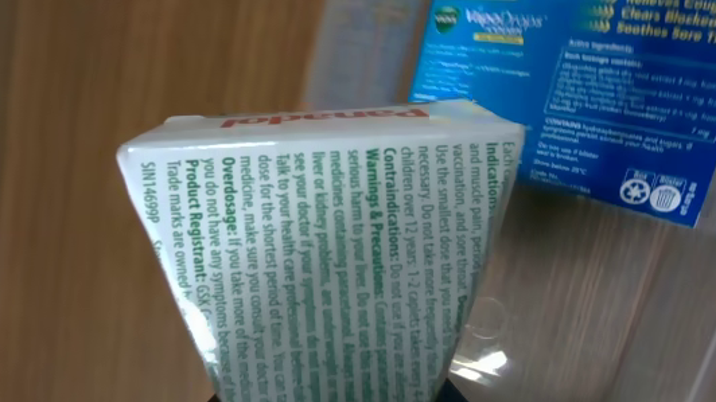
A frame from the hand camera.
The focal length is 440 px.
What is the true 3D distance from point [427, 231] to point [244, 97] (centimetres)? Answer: roughly 22.6 centimetres
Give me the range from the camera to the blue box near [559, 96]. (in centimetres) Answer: Around 16.1 centimetres.
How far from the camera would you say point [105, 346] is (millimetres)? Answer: It's roughly 319 millimetres from the lens.
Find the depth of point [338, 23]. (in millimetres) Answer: The camera is 238 millimetres from point [338, 23].
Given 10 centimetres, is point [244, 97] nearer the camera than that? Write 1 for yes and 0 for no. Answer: 0
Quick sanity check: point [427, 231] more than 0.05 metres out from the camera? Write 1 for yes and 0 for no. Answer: 1
